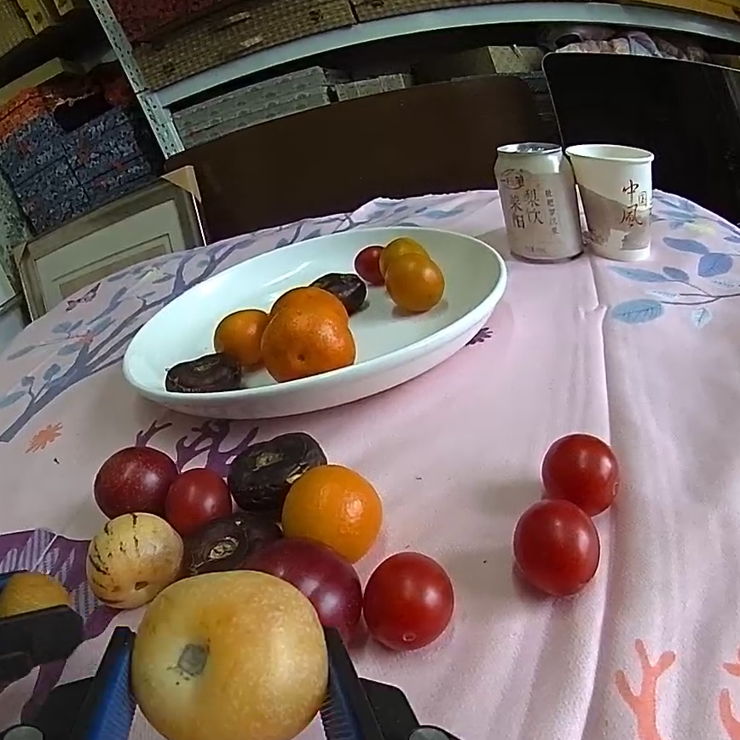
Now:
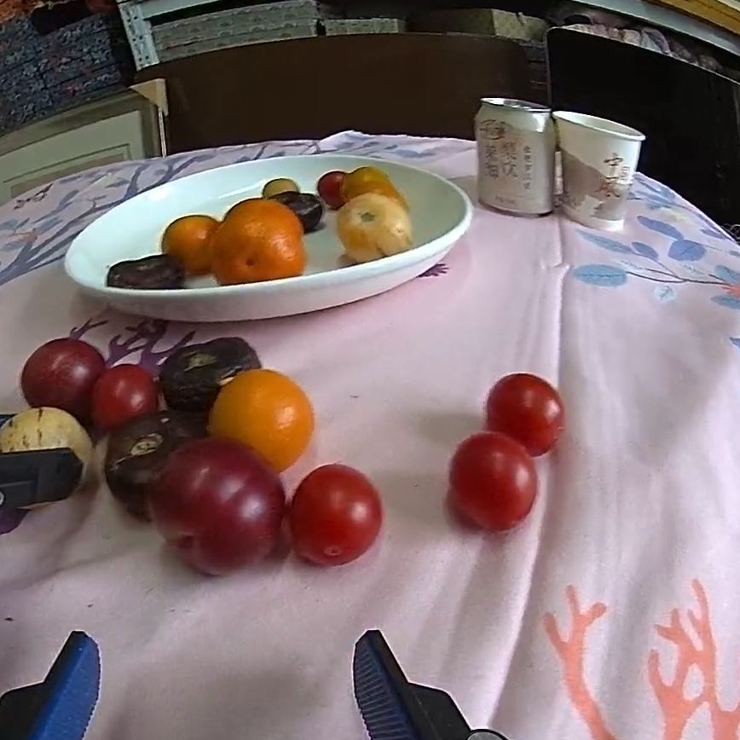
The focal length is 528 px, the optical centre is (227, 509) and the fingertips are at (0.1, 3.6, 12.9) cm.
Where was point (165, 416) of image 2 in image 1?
[239, 518]
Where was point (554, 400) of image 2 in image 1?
[607, 455]
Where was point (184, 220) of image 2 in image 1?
[234, 316]
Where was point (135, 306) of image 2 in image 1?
[197, 408]
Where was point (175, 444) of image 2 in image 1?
[251, 547]
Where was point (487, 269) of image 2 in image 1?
[529, 327]
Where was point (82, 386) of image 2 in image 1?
[155, 494]
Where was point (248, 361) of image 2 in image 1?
[313, 455]
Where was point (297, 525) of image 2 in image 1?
[373, 616]
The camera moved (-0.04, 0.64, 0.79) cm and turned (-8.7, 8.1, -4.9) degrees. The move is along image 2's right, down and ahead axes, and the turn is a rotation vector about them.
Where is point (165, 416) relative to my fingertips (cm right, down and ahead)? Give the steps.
Same point in image 1: (239, 518)
Lens distortion: too large to triangulate
Depth: about 19.2 cm
Right of the camera = (x - centre x) * depth / focal length = (165 - 227) * 19.2 / 528 = -2.3 cm
Down from the camera = (y - centre y) * depth / focal length = (416 - 509) * 19.2 / 528 = -3.4 cm
Offset = (right, down, depth) - fingertips = (-2.3, -3.4, 19.2) - (0.1, 3.6, 12.9) = (-2.4, -7.0, 6.3) cm
Between the fingers? no
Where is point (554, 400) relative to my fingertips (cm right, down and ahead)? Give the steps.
Same point in image 1: (607, 455)
Lens distortion: too large to triangulate
Depth: about 15.4 cm
Right of the camera: about 11.3 cm
Down from the camera: about -3.8 cm
Offset = (right, down, depth) - fingertips = (11.3, -3.8, 15.4) - (0.1, 3.6, 12.9) = (11.2, -7.4, 2.5) cm
Between the fingers? no
